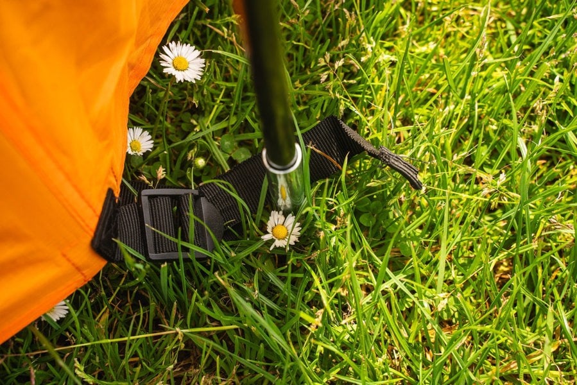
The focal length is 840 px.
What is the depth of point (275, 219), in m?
0.417
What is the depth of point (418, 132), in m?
0.453
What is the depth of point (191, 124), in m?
0.453
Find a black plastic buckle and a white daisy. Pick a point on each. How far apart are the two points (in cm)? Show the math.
Black plastic buckle: at (199, 230), depth ≈ 40.7 cm
White daisy: at (182, 61), depth ≈ 43.8 cm
Difference across the image ≈ 8.7 cm
Depth difference = 43.8 - 40.7 = 3.1 cm
Straight-line distance = √(difference across the image² + depth difference²) = √(8.7² + 3.1²) = 9.2 cm
